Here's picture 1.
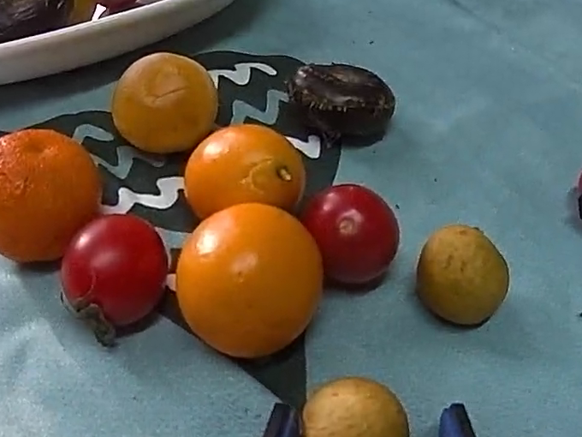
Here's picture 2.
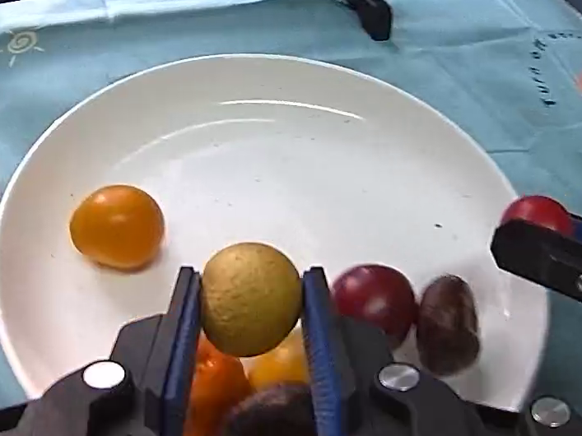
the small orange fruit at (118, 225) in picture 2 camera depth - 0.209 metres
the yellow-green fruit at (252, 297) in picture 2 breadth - 0.023 metres
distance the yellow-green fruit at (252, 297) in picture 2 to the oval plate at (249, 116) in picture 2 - 0.196 metres
